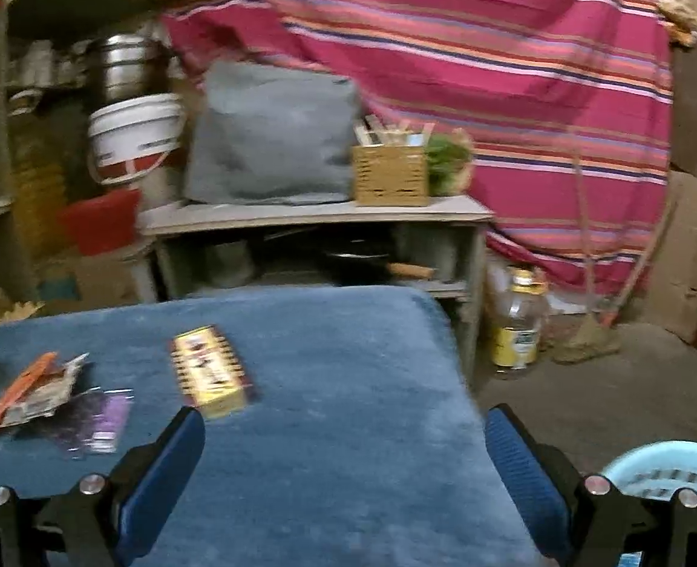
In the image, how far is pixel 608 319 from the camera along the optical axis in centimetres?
118.7

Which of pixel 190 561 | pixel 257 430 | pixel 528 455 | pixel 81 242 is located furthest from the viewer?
pixel 81 242

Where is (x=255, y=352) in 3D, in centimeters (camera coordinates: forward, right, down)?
(36.7, -9.5, 6.9)

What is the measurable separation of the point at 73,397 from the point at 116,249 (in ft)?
1.781

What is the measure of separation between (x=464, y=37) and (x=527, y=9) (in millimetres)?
259

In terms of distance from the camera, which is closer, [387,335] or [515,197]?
[387,335]

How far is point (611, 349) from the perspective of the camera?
1099mm

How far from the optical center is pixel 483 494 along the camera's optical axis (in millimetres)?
202

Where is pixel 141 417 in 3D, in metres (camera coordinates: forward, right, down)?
(0.282, -0.185, 0.118)

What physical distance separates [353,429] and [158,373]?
21.3 cm

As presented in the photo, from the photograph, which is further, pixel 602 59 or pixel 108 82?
pixel 602 59

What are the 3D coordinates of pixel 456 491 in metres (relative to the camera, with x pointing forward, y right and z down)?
(0.206, 0.070, 0.133)

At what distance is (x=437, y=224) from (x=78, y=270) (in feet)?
2.689

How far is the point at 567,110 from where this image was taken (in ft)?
3.336

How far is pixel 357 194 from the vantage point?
2.542ft

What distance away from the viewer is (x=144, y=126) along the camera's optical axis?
2.702ft

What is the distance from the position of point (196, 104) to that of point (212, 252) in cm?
51.3

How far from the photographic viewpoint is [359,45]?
3.042 feet

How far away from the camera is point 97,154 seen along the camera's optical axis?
843 mm

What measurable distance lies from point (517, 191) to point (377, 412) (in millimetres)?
1080

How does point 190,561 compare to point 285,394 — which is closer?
point 190,561

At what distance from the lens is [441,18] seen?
2.908 feet

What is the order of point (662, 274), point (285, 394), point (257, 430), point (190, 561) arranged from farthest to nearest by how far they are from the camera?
point (662, 274) > point (285, 394) > point (257, 430) > point (190, 561)
